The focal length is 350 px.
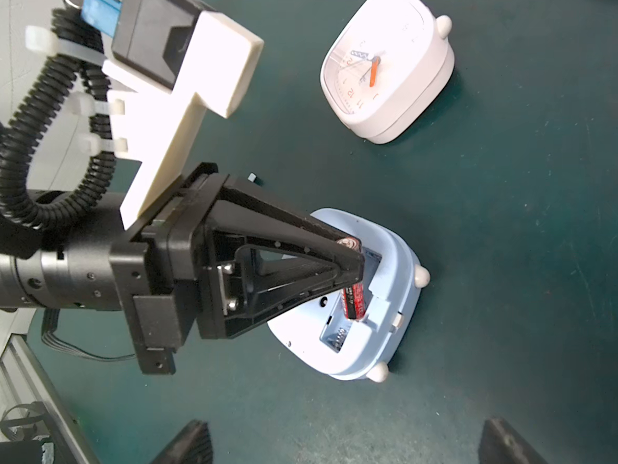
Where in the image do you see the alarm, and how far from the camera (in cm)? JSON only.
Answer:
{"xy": [375, 337], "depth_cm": 19.2}

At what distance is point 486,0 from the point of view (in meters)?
0.27

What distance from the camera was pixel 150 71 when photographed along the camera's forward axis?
135 millimetres

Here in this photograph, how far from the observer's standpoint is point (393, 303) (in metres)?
0.20

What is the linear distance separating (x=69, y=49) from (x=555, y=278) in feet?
0.79

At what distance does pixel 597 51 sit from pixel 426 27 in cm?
10.5

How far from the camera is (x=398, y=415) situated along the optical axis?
20.2 centimetres

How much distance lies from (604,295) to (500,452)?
0.13 m

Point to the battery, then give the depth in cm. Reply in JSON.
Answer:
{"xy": [355, 299], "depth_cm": 19.9}

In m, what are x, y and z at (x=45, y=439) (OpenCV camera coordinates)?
(-0.292, 0.216, 0.410)

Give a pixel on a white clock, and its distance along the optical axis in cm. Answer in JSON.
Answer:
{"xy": [391, 65], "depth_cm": 25.3}

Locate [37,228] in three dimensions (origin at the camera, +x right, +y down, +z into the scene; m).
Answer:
(-0.116, -0.001, 0.162)

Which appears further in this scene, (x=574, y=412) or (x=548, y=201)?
(x=548, y=201)

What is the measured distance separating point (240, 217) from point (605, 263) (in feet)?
0.60

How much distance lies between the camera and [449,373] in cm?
19.2

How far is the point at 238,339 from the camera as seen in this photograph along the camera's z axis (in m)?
0.30

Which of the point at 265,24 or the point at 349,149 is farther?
the point at 265,24

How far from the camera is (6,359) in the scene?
611 mm

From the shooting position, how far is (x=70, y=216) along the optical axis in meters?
0.17

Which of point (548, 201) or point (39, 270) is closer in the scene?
point (39, 270)
